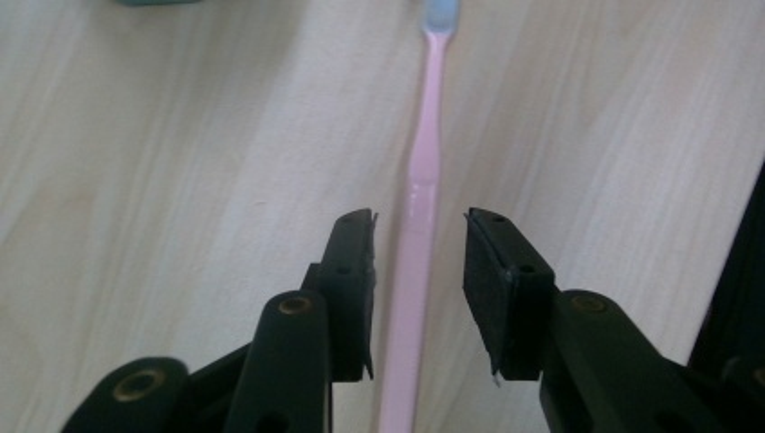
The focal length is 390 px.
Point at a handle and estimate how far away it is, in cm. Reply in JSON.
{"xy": [415, 235], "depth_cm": 15.0}
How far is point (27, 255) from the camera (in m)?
0.146
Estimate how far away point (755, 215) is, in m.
0.153
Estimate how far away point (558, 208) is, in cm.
15.2
